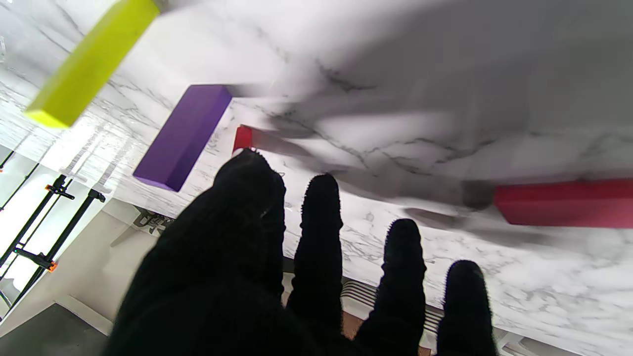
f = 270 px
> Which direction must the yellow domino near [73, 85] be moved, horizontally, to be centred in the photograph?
Right
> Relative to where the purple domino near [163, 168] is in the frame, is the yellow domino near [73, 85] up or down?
Up
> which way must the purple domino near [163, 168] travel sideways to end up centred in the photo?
Right
